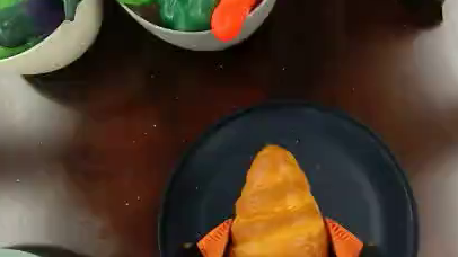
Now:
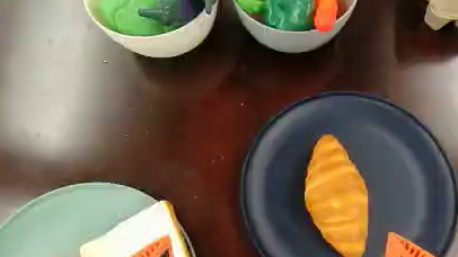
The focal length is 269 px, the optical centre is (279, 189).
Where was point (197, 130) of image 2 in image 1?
[104, 165]
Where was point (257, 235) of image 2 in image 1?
out of view
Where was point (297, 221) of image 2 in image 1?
out of view
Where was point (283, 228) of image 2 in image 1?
out of view
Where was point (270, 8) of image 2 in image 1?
out of view
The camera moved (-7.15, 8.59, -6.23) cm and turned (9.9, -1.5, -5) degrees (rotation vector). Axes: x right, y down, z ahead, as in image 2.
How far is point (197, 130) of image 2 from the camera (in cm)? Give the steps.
Match in image 1: (104, 165)
Lens distortion: small
Corrected for the turn = (104, 165) rotated by (-9.9, 1.5, 5) degrees = (115, 197)
Disparity in x = 115 - 197 = -82 px
Pixels from centre = 115 - 279 = -164 px
Depth = (focal length * move right - pixels from centre * move ahead) / disparity = (269 * (-7.15) - (-164) * (-6.23)) / (-82) = (-1923.35 - 1021.72) / (-82) = -2945.07 / (-82) = 35.9 cm
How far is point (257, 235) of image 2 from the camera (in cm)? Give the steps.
Match in image 1: out of view, so can't triangulate
Estimated depth ~ 30.5 cm
